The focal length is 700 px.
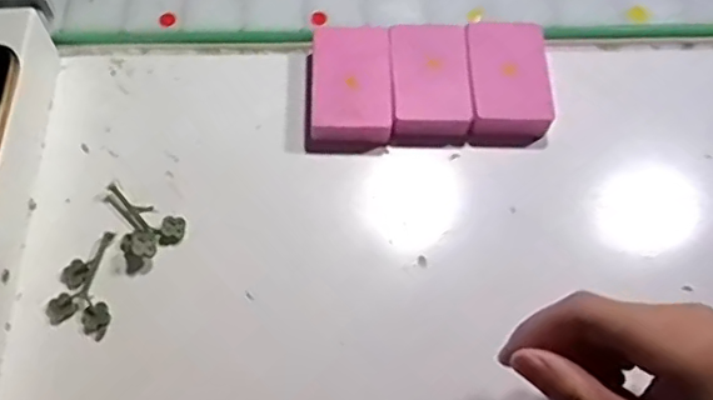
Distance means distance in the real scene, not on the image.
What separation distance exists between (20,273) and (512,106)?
0.278m

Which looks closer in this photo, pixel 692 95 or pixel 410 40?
pixel 410 40

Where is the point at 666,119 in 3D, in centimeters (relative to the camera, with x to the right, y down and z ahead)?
(19.4, -5.2, 46.5)

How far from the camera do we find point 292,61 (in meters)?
0.423

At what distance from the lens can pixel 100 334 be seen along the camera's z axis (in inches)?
13.50

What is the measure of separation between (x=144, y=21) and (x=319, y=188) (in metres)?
0.156

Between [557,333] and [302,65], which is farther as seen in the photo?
[302,65]

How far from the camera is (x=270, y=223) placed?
0.377 metres

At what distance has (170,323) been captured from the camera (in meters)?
0.349

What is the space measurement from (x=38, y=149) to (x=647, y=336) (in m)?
0.321

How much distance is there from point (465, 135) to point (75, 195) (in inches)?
8.67

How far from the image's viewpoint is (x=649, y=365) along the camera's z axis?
0.897 feet

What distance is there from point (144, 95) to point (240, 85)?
5.9cm

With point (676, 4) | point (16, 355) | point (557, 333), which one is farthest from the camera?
point (676, 4)

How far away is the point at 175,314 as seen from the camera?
1.151 ft

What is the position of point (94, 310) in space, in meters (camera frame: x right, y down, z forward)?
(-0.132, 0.056, 0.344)

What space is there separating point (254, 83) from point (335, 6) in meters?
0.072

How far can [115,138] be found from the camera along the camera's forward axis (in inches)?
15.45

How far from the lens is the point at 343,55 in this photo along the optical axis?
401 mm

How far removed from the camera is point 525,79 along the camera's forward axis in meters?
0.393

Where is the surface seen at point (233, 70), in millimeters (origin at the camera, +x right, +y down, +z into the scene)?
(-76, -80, 419)

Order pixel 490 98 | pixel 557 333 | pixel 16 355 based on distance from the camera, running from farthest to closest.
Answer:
pixel 490 98 → pixel 16 355 → pixel 557 333

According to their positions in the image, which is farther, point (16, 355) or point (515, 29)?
point (515, 29)
